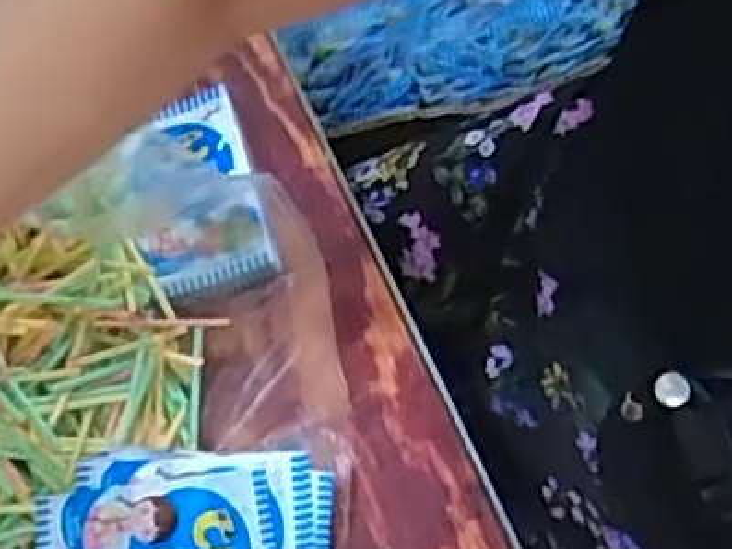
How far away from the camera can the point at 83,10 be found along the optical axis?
34.5cm

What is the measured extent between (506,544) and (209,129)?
0.255 meters

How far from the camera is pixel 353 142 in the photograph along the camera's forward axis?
74.6 cm

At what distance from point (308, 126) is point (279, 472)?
0.196 meters

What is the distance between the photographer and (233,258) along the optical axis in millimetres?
529

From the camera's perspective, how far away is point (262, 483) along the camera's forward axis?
0.492 metres

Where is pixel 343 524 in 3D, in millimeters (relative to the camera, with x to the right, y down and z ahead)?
(-11, 120, 513)

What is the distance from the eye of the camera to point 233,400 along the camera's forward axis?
0.524m

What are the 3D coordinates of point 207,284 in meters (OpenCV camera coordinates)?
(-0.080, 0.005, 0.532)

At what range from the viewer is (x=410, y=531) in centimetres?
51.5

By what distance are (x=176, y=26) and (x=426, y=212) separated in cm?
27.3

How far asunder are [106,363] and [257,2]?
22.2 cm

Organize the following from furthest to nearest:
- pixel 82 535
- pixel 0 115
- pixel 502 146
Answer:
pixel 502 146 → pixel 82 535 → pixel 0 115

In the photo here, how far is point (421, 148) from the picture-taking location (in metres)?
0.633

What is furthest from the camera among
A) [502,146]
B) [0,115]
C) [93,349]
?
[502,146]

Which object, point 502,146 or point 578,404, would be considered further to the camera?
point 502,146

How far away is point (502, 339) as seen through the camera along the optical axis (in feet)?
1.878

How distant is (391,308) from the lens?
0.543 metres

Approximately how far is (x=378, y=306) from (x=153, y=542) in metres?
0.161

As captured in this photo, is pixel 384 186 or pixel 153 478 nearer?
pixel 153 478

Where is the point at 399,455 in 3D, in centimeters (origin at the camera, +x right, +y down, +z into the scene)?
(1.6, 8.9, 52.7)

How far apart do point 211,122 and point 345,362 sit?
0.143m

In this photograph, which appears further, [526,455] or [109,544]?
[526,455]
